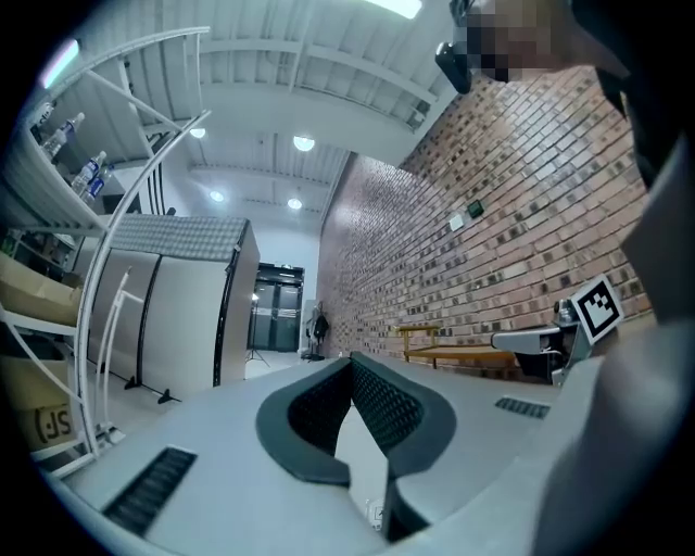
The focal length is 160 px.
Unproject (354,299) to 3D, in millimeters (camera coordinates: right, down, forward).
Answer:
(65, 371, 2446)

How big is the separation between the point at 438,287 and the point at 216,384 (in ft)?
6.07

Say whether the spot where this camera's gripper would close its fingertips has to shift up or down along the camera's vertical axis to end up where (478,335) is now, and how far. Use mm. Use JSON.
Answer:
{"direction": "down", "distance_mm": 274}

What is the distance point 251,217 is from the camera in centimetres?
600.7

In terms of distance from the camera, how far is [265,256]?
5847 mm

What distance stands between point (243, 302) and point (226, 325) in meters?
0.51

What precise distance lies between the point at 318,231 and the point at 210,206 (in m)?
4.89

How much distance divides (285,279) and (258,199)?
11.732 feet

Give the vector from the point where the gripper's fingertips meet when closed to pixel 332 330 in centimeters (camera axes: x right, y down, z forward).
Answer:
(-37.2, 112.2, 321.0)

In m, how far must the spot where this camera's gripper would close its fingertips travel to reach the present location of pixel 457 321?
1.02

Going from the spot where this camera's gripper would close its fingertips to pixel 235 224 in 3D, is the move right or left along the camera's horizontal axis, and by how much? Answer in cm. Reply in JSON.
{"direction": "left", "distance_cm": 115.8}

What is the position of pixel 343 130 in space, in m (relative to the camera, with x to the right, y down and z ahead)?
(-0.064, -1.395, 1.290)

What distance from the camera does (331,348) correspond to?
3233 mm

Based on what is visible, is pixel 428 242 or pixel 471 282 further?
pixel 428 242

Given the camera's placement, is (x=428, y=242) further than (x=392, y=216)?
No

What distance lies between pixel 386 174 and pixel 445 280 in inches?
65.71

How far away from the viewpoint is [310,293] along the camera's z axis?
600.2 centimetres

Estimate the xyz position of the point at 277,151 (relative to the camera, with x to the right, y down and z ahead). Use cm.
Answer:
(-226.9, -384.8, 416.9)

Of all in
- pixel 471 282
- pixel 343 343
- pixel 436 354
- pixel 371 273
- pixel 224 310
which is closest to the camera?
pixel 436 354

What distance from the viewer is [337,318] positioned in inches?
124.66

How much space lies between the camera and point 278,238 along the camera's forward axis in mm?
6227

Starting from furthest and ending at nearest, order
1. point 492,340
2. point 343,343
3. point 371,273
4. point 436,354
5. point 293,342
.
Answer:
point 293,342, point 343,343, point 371,273, point 436,354, point 492,340

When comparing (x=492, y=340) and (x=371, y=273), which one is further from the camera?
(x=371, y=273)

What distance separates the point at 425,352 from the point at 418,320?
0.56 metres

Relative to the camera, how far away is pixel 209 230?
1.32m

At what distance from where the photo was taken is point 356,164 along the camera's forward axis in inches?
128.72

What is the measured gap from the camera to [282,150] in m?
4.15
